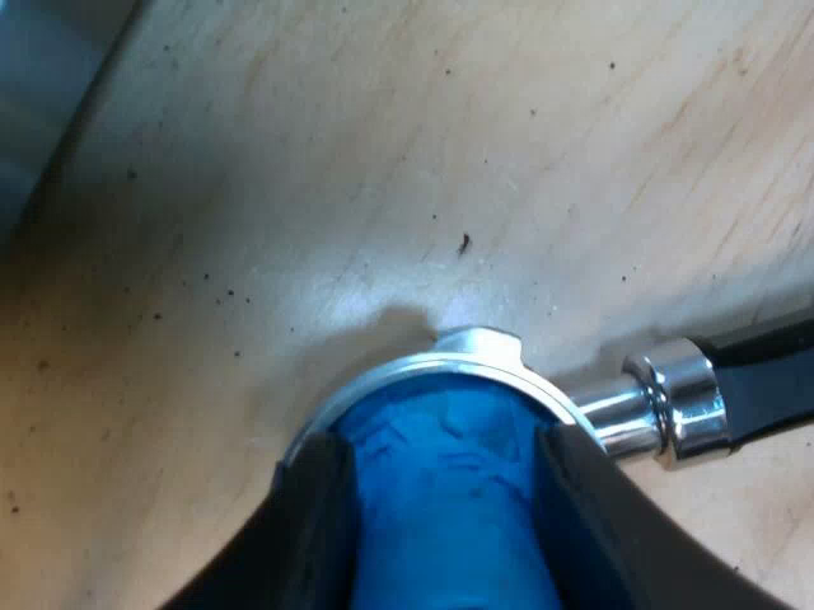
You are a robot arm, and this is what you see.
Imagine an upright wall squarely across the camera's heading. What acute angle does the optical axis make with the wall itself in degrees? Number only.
10

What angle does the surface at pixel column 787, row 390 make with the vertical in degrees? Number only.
87

